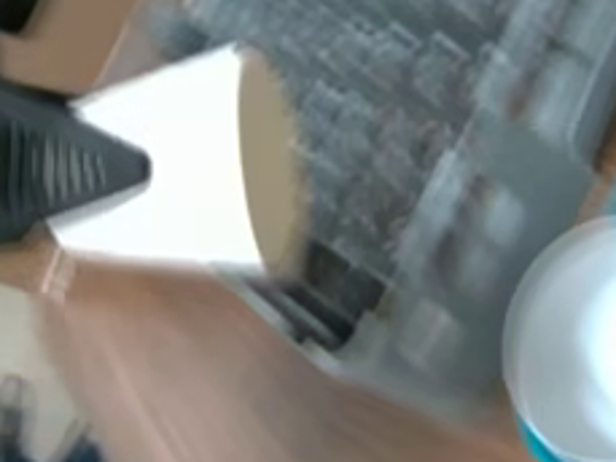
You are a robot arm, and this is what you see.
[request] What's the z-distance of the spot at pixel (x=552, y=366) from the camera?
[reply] 46.4 cm
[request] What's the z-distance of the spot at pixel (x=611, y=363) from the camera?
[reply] 45.7 cm
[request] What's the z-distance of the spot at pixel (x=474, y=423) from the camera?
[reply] 52.0 cm
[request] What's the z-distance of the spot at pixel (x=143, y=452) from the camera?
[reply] 76.3 cm
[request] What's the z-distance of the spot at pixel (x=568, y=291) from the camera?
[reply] 46.3 cm
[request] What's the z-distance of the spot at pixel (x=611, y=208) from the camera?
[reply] 49.0 cm
